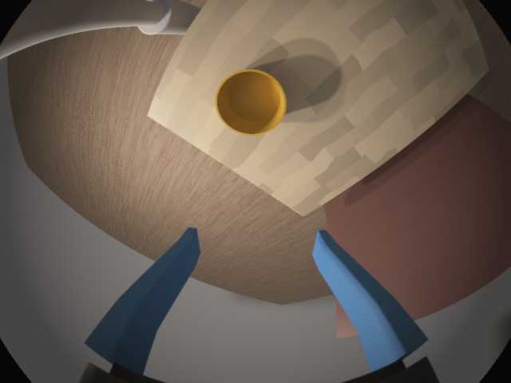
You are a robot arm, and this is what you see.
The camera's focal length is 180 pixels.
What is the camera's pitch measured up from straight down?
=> around 45 degrees
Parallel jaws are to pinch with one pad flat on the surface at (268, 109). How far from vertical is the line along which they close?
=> around 0 degrees
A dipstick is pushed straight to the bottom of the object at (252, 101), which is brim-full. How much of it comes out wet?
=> around 5.0 cm
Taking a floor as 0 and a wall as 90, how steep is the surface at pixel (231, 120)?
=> around 84 degrees
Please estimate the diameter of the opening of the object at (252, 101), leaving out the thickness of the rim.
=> around 11.9 cm
